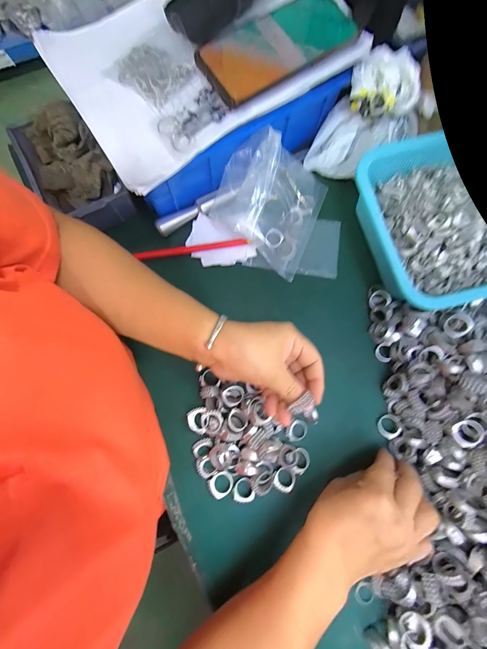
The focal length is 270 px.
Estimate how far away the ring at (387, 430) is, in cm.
30.7
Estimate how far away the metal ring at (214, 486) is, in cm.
29.0
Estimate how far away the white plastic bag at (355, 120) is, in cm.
32.8
